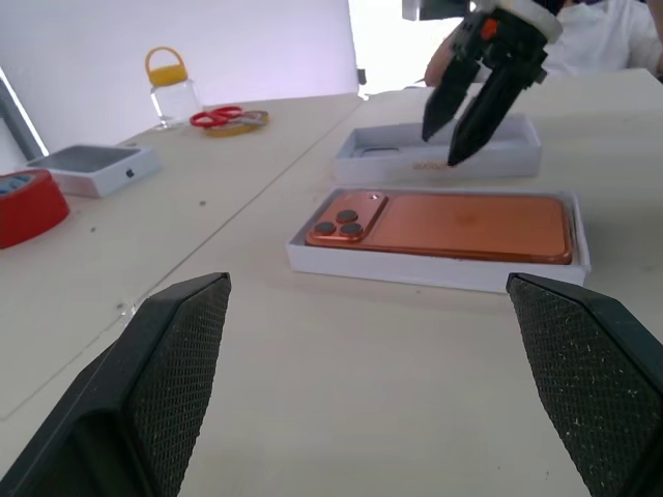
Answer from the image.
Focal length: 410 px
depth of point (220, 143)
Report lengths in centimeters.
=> 59.1 centimeters
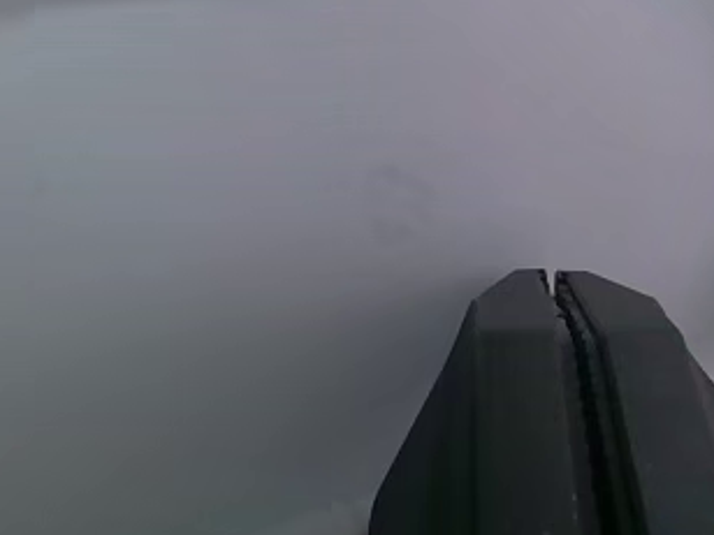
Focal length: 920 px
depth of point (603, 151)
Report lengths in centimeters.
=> 10.5 centimeters
